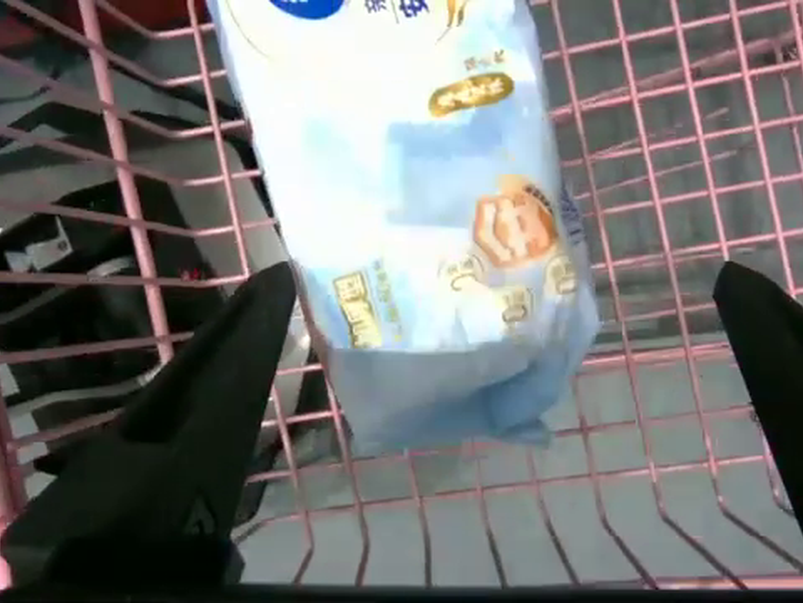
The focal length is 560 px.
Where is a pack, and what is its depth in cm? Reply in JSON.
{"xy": [427, 218], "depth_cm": 13.5}
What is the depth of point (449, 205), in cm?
13.5
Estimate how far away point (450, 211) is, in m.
0.135
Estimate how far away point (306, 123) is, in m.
0.138
